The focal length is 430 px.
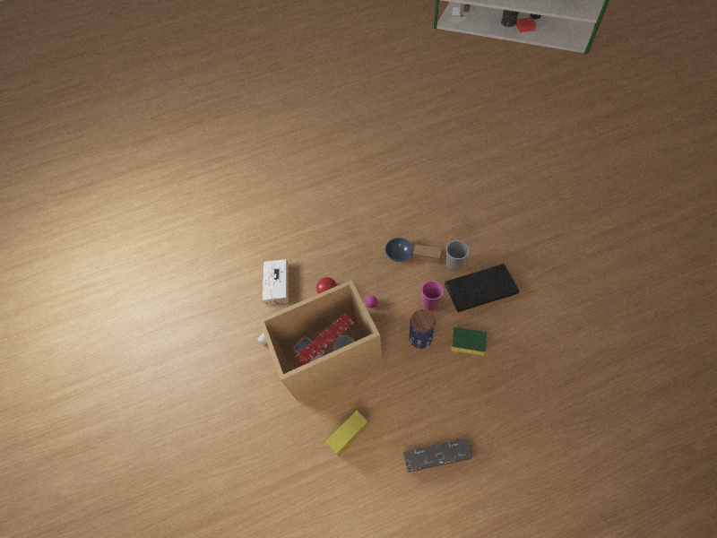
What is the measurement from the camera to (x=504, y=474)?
119.6 cm

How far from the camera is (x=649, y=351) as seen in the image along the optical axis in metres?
1.34

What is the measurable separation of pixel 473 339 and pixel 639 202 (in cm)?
89.8

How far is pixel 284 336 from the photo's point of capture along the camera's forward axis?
138.6 cm

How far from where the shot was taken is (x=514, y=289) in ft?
4.80

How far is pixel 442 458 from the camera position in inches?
47.10

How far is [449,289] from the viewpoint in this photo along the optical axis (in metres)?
1.48

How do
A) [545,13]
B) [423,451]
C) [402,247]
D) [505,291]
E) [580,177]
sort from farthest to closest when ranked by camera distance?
[545,13] → [580,177] → [402,247] → [505,291] → [423,451]

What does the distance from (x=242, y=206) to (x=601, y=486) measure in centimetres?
155.5

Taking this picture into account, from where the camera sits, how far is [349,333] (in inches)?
56.97

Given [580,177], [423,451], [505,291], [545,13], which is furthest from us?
[545,13]

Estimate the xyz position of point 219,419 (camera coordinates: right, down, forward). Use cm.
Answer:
(-43.6, 47.0, 133.6)

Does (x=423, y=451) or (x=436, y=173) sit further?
(x=436, y=173)

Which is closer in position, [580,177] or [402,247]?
[402,247]

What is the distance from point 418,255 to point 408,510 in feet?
2.66

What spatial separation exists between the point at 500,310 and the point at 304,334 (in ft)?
2.20

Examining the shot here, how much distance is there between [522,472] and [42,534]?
136.5 centimetres

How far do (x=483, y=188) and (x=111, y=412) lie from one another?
5.117 ft

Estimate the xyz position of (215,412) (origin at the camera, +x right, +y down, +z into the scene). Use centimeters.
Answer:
(-45.2, 45.2, 134.8)

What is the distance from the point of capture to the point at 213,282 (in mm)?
1596

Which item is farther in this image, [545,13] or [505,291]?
[545,13]

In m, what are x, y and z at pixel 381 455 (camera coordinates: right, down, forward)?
(0.067, 0.543, 1.247)

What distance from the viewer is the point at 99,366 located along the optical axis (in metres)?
1.46
